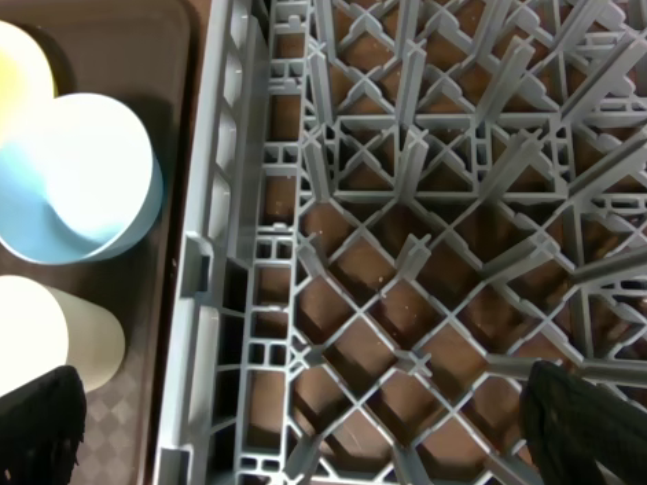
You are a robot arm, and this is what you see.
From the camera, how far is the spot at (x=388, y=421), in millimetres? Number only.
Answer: 277
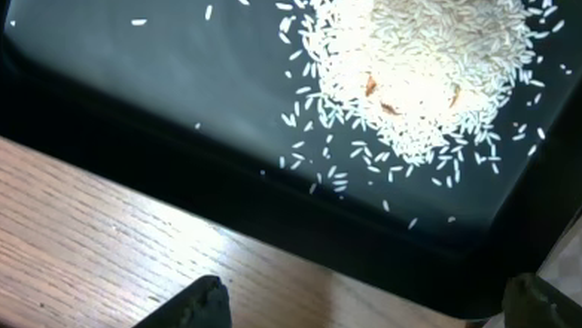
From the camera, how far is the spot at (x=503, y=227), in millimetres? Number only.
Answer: 235
